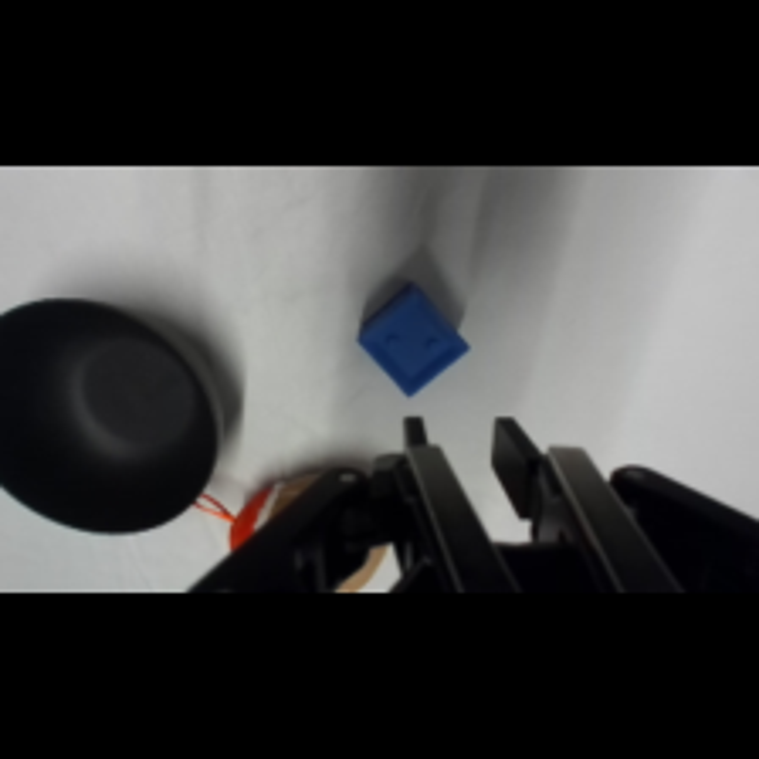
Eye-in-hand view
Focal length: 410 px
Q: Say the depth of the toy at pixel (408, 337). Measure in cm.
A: I'd say 27.5 cm.
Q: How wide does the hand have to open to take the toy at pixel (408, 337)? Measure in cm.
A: Roughly 5.0 cm.
